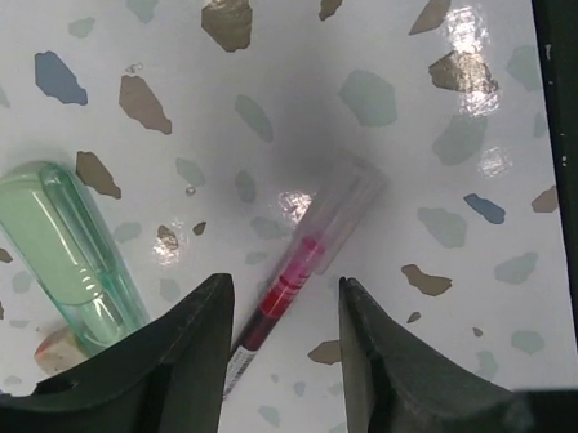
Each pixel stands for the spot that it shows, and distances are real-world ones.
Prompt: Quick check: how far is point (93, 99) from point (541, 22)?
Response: 133 mm

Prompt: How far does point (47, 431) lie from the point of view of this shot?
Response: 44 mm

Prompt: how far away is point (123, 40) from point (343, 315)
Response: 100 mm

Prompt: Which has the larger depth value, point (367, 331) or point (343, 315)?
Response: Point (343, 315)

